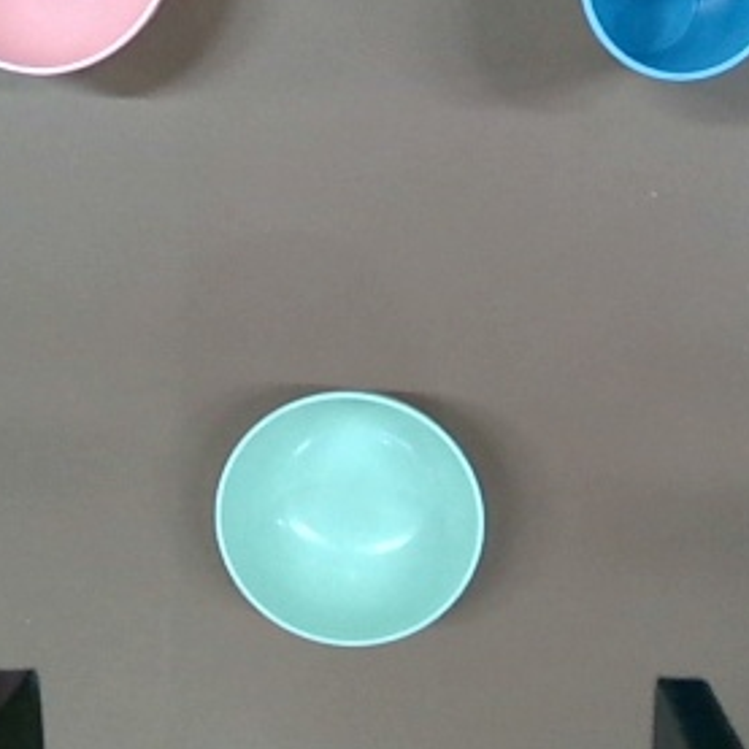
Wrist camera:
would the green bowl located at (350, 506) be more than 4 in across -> yes
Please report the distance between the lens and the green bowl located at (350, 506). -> approximately 22.7 in
